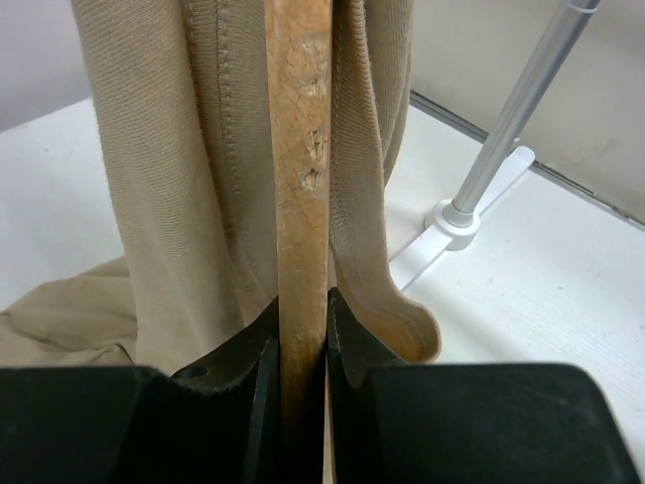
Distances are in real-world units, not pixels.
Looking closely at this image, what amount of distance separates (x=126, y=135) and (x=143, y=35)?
26 millimetres

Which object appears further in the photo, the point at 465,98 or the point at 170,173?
the point at 465,98

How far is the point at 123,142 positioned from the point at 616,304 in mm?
507

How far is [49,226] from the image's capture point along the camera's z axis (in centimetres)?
44.2

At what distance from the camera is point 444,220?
0.451 metres

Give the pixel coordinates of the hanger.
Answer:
(299, 151)

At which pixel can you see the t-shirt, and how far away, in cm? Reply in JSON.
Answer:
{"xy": [151, 182], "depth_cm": 11.4}

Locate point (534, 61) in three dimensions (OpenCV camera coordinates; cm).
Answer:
(16.2, -14.2, 30.4)

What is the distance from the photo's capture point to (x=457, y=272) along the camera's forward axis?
44.5 centimetres

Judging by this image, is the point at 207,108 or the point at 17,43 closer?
the point at 207,108

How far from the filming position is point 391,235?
1.538ft

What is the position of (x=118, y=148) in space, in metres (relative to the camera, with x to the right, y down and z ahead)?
(-0.057, -0.027, 0.109)

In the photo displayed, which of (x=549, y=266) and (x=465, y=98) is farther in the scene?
(x=465, y=98)

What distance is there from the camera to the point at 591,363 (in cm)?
38.9

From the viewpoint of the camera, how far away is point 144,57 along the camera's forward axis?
0.322 feet

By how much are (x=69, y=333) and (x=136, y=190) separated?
279 millimetres

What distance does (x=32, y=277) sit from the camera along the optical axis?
1.318ft

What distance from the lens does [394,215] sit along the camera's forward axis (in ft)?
1.609

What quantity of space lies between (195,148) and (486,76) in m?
0.583
